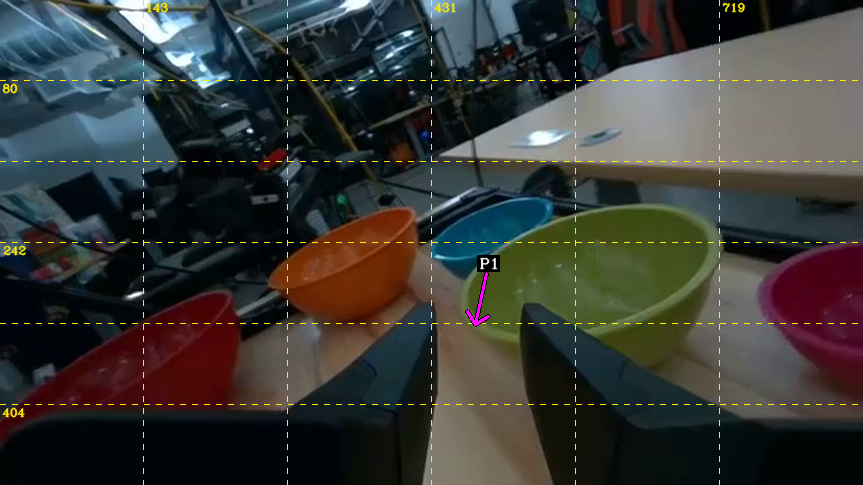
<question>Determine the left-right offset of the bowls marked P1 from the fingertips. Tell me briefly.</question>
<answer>Best guess: 19 millimeters to the right.</answer>
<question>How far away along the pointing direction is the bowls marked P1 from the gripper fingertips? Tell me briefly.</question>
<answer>Approx. 174 millimeters.</answer>
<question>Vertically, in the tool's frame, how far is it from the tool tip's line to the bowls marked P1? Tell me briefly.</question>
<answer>About 106 millimeters down.</answer>
